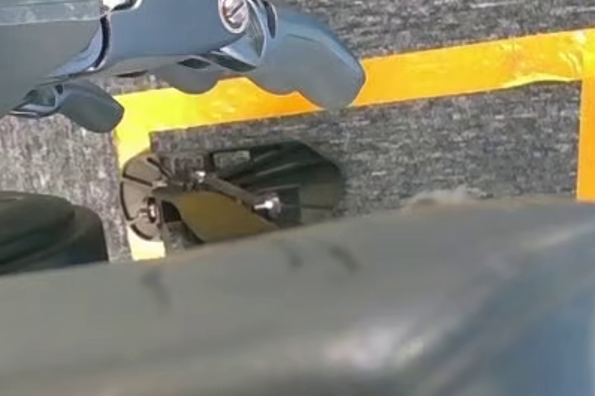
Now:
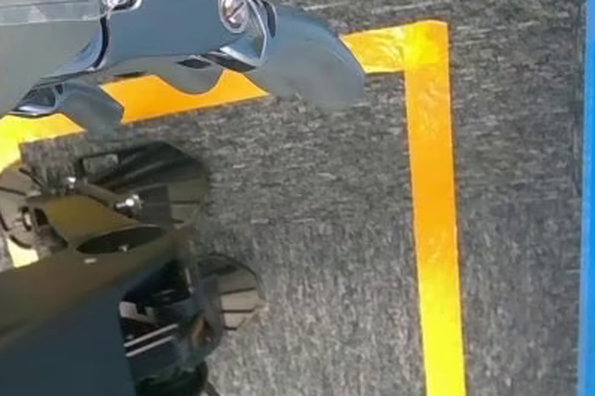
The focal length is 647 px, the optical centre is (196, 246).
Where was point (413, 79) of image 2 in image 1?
[591, 91]
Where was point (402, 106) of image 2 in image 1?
[575, 121]
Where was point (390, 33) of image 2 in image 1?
[570, 37]
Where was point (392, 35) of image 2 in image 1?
[572, 39]
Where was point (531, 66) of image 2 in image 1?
out of view
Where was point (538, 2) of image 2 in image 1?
out of view
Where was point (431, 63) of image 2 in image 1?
out of view
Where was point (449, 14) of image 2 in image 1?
out of view
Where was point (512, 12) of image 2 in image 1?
out of view
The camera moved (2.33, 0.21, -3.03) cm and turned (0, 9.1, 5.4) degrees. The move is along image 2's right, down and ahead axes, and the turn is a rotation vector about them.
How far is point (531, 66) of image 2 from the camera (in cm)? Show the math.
Same point in image 1: out of view, so can't triangulate
Depth by eye ≈ 60.0 cm
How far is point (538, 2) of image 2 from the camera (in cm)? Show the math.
Same point in image 1: out of view, so can't triangulate
Depth by eye ≈ 57.9 cm
